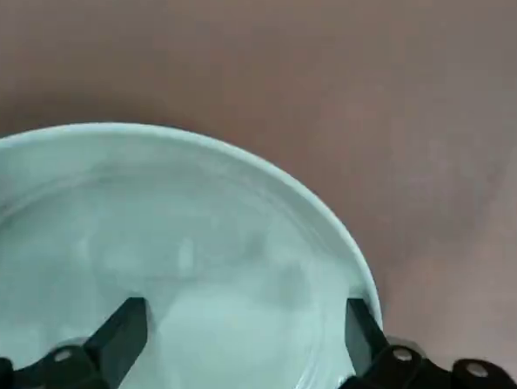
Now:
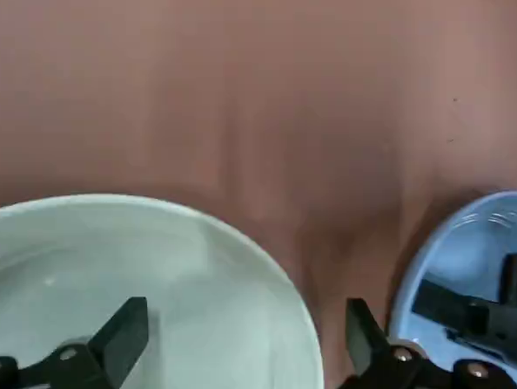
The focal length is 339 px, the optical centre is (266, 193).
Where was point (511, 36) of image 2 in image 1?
out of view
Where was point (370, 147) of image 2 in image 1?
out of view
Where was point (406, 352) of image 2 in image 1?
on the gripper
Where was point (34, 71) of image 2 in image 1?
[356, 1]
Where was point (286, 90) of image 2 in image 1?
out of view
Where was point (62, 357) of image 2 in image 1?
on the gripper
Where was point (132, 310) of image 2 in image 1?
on the gripper
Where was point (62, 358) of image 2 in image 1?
on the gripper
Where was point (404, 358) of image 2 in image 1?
on the gripper
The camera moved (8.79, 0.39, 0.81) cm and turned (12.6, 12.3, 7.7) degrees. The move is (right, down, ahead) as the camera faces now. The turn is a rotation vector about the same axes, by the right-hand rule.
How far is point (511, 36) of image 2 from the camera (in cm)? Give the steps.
Same point in image 1: out of view, so can't triangulate
Depth by eye ~ 24.9 cm
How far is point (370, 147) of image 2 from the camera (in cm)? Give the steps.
Same point in image 1: out of view, so can't triangulate
Depth by eye ~ 19.9 cm
